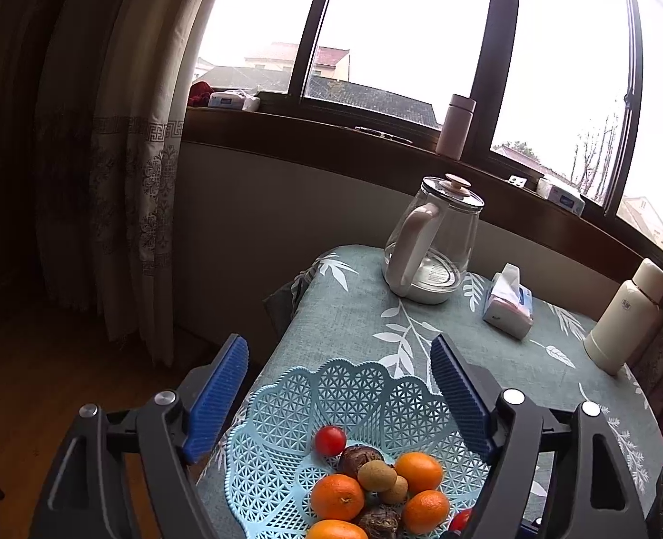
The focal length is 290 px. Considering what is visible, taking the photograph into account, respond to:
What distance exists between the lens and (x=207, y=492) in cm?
16.4

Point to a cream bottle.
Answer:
(626,317)

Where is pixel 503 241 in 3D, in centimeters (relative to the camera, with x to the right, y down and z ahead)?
(43.8, -7.0, 65.5)

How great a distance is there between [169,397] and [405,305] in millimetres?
422

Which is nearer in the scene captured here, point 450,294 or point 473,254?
point 450,294

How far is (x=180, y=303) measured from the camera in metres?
1.030

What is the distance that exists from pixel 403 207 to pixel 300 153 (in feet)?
0.947

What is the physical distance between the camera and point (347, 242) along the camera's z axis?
0.763 metres

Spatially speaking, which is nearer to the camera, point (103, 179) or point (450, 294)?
point (450, 294)

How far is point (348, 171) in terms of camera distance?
684 mm

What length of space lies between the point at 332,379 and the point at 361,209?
1.749 ft

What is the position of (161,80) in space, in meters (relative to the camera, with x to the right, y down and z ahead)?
(-0.442, -0.480, 0.542)

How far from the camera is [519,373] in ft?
1.159

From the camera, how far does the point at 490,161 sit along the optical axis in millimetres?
702

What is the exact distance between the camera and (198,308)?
101.1 centimetres

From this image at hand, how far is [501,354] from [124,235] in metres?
1.068

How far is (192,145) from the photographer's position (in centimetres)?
75.0

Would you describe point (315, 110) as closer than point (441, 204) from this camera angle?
No
